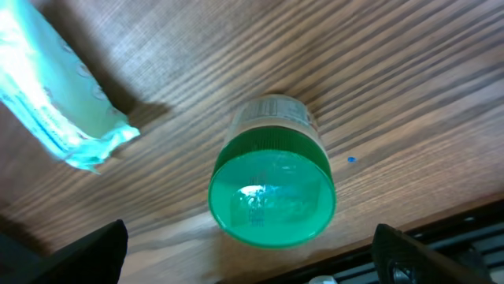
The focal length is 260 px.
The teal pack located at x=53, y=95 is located 16cm from the end effector's fingertips.
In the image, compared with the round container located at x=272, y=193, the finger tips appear lower.
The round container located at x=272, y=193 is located 3cm from the end effector's fingertips.
